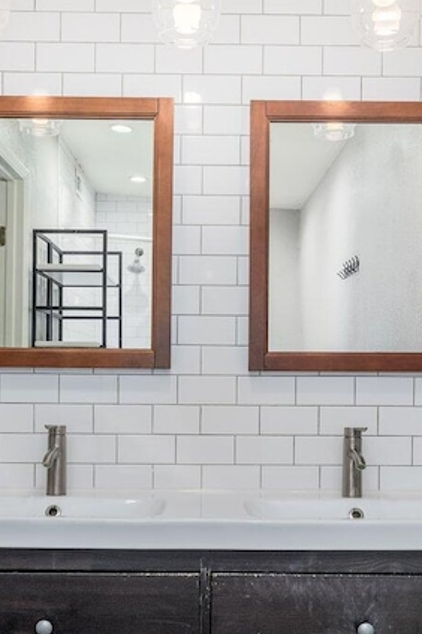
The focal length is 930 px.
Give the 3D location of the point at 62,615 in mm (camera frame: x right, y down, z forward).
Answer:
(-312, 627, 1920)

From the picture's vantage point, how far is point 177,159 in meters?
2.50

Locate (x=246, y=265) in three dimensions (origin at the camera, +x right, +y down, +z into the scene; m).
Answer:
(0.09, -0.14, 2.49)

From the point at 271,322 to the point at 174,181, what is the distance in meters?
0.46

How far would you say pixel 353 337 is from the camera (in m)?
2.47

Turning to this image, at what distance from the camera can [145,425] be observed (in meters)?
2.47

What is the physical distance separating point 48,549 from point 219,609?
38 cm

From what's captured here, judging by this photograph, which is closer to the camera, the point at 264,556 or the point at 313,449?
the point at 264,556

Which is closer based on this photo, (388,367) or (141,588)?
(141,588)

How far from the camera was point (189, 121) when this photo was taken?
8.22 feet

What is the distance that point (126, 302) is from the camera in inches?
96.5

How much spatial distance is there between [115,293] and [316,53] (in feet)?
2.76

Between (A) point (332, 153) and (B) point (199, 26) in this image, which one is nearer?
(B) point (199, 26)

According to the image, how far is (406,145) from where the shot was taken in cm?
251

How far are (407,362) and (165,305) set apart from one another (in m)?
0.66

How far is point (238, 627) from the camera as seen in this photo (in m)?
1.92

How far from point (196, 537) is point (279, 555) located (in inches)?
7.0

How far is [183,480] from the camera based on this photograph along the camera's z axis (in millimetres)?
2458

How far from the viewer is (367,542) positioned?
1923 millimetres

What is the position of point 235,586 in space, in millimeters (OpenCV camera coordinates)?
(52, 569, 1930)

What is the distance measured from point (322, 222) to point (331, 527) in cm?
89
